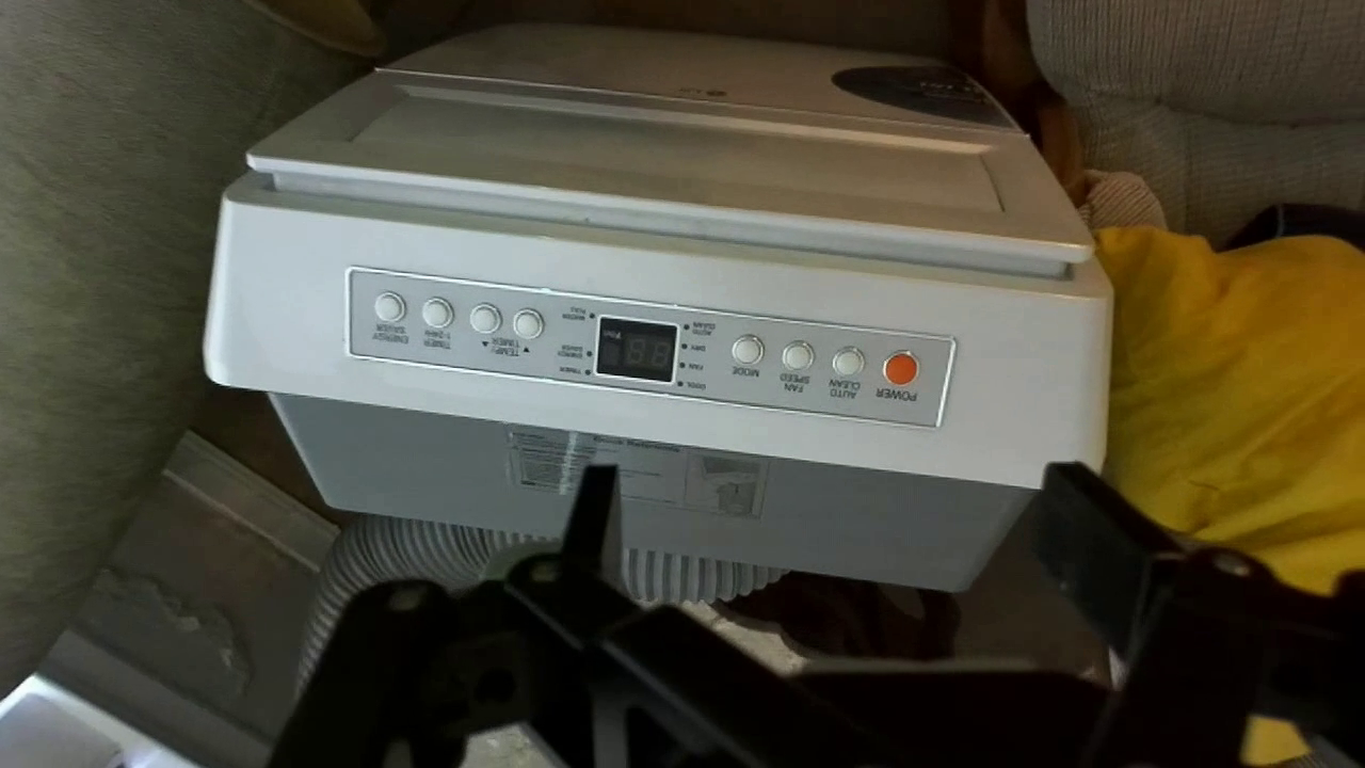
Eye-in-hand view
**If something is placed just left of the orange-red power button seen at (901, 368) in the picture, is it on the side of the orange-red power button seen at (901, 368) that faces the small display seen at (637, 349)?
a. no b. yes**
b

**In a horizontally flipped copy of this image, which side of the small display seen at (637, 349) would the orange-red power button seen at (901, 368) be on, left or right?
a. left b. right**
a

